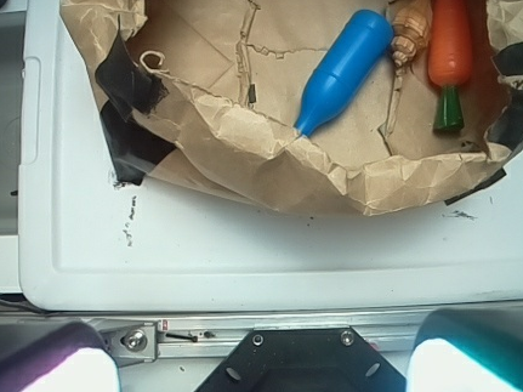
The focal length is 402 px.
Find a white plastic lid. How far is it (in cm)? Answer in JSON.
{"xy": [292, 254], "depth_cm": 27.8}
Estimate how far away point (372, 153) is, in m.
0.284
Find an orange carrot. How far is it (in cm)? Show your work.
Location: (450, 29)
Opposite edges: (429, 45), (471, 45)
Apparent span = 471 − 429 = 42 px
Real span ≈ 2.8 cm
Distance from the camera = focal length × real span / apparent span = 402 × 2.8 / 42 = 26.8 cm
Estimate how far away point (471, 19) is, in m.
0.277
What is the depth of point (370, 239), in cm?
27.8
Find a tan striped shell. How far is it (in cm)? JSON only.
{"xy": [410, 27], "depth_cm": 26.6}
